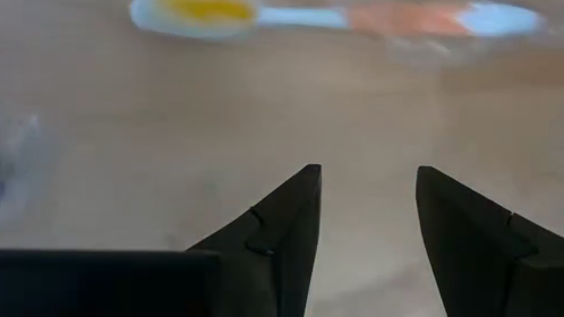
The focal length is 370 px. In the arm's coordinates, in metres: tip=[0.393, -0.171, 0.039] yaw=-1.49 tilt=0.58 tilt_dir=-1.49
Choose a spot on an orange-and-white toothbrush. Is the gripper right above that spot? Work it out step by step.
Orange-and-white toothbrush: at (331, 17)
Where the gripper would land: (300, 135)
Gap right in the picture ≈ 0.015 m
Gap up in the picture ≈ 0.044 m
Picture right, in the arm's axes = (cos(yaw), sin(yaw)) = (cos(-1.49), sin(-1.49)) = (0.081, -0.997)
Picture up, in the arm's axes = (-sin(yaw), cos(yaw)) = (0.997, 0.081)
Move = gap right · picture right + gap up · picture up = 0.015 · (0.081, -0.997) + 0.044 · (0.997, 0.081) = (0.045, -0.011) m
New position = tip + move = (0.393, -0.171) + (0.045, -0.011) = (0.438, -0.182) m
Distance to move = √(0.045² + (-0.011)²) = 0.046 m
Lined up (within 0.02 m)? 0.046 ≥ 0.02, so no
